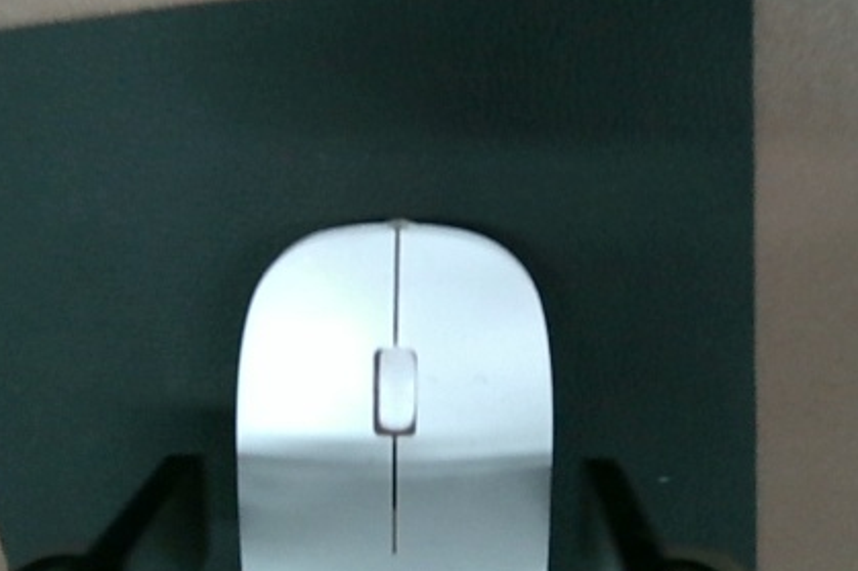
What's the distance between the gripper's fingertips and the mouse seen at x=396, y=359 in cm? 4.4 centimetres.
